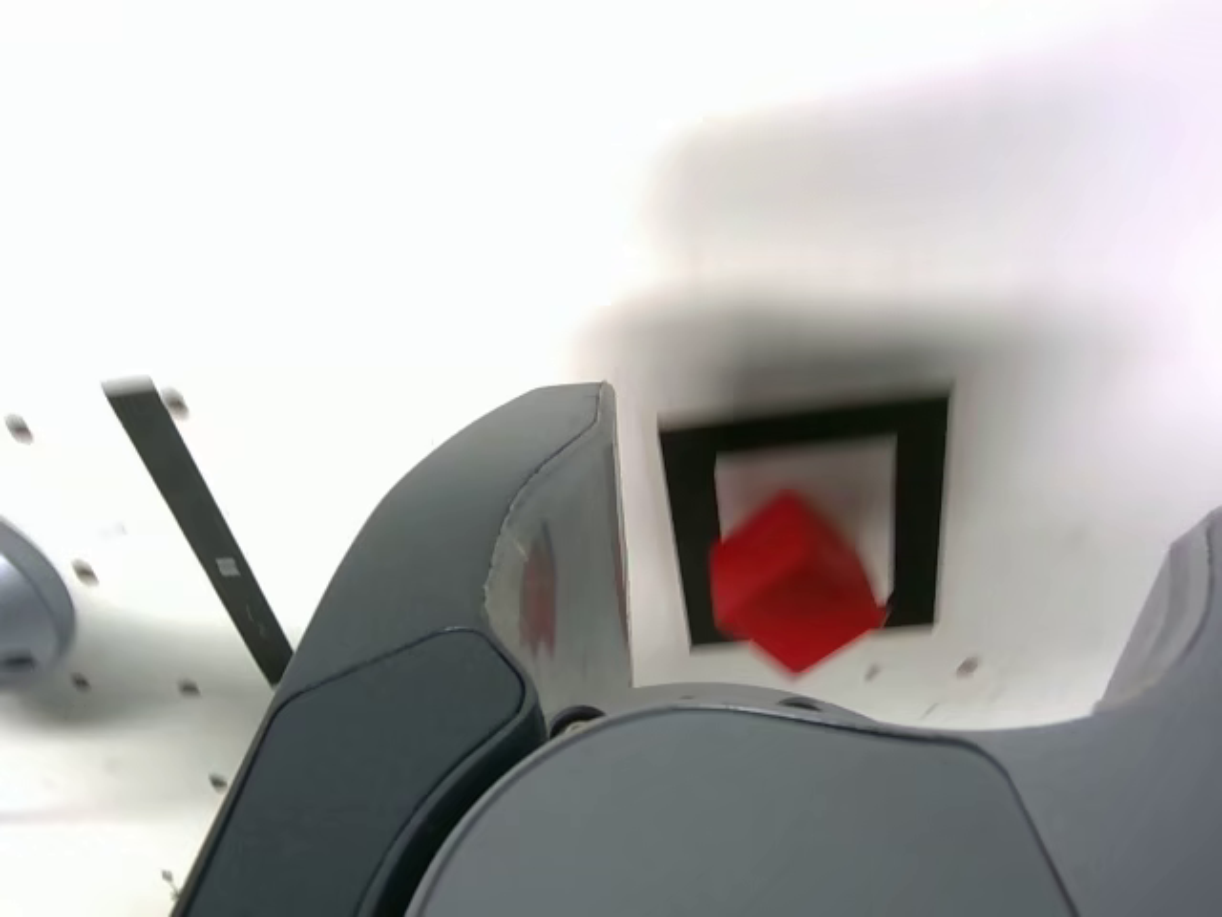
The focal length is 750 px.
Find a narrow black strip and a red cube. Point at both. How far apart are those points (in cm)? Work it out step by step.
Narrow black strip: pixel (138, 405), depth ≈ 26.3 cm
Red cube: pixel (791, 583), depth ≈ 23.7 cm
Gap across the image ≈ 23.3 cm
Depth gap = 26.3 - 23.7 = 2.6 cm
Total distance = √(gap across the image² + depth gap²) = √(23.3² + 2.6²) = 23.4 cm
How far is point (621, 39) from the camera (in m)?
0.20
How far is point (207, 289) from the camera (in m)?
0.24
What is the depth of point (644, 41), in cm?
19.8
